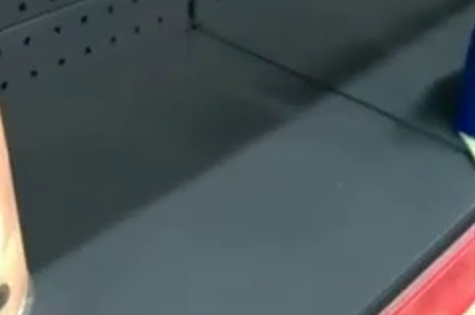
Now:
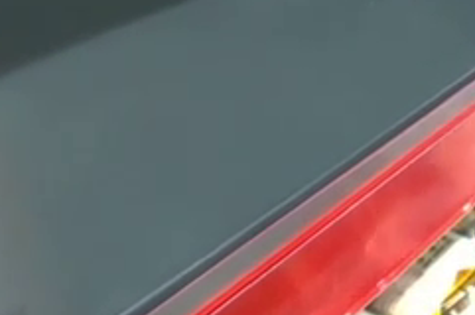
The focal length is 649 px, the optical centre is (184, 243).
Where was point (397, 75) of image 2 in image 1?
[352, 270]
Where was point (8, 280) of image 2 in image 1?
out of view
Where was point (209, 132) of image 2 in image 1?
out of view
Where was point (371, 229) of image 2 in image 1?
out of view
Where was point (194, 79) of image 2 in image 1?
[197, 271]
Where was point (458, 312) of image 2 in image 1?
out of view
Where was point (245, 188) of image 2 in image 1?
out of view
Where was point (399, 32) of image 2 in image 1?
[357, 222]
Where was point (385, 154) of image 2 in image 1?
out of view
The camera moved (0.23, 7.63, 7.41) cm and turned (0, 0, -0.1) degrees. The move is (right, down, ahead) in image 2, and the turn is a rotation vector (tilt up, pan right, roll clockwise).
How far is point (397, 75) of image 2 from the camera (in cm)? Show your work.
Same point in image 1: (352, 270)
Lens distortion: small
Corrected for the turn = (352, 270) rotated by (0, 0, 0.1) degrees = (352, 270)
Disparity in y = 270 - 75 = 195 px
Pixels from centre = 270 - 243 = 27 px
Depth = (focal length * move down - pixels from centre * move ahead) / disparity = (649 * 7.63 - 27 * 7.41) / 195 = (4951.87 - 200.07) / 195 = 4751.8 / 195 = 24.4 cm
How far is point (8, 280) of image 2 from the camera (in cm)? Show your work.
Same point in image 1: out of view, so can't triangulate
Depth: about 17.5 cm
